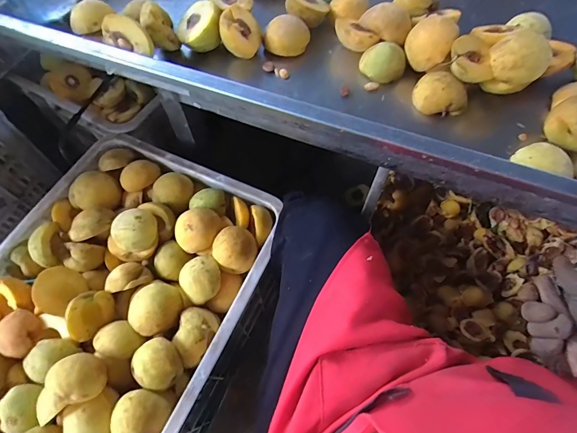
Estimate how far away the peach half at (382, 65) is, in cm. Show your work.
Opposite edges: (358, 63), (406, 63)
Real span ≈ 6.4 cm
Span in the image = 406 - 358 = 48 px
Focal length ≈ 340 px
Depth = focal length * real span / span in the image = 340 * 6.4 / 48 = 45.3 cm
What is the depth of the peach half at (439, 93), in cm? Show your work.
Opposite edges: (411, 95), (467, 95)
Real span ≈ 7.2 cm
Span in the image = 467 - 411 = 56 px
Depth = focal length * real span / span in the image = 340 * 7.2 / 56 = 43.7 cm
